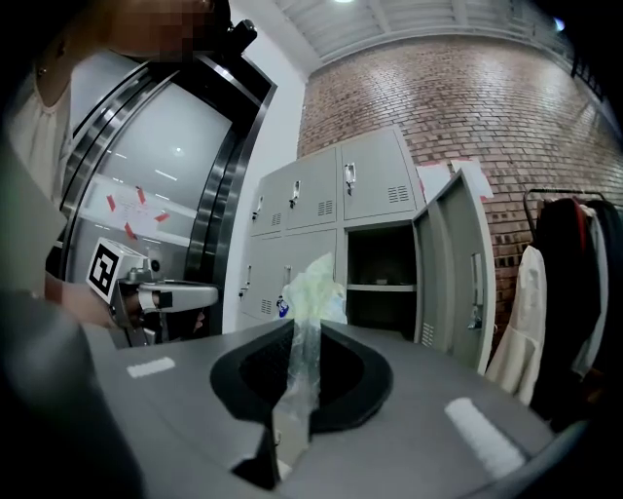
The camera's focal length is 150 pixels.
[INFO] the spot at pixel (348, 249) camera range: 57.1 centimetres
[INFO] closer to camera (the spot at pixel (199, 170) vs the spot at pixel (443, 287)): the spot at pixel (443, 287)
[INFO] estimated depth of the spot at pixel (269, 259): 73.0 centimetres
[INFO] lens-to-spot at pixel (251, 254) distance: 81.9 centimetres
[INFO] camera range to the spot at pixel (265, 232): 79.4 centimetres
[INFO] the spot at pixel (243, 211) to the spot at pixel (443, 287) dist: 101.4 centimetres
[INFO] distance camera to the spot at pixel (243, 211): 88.4 centimetres
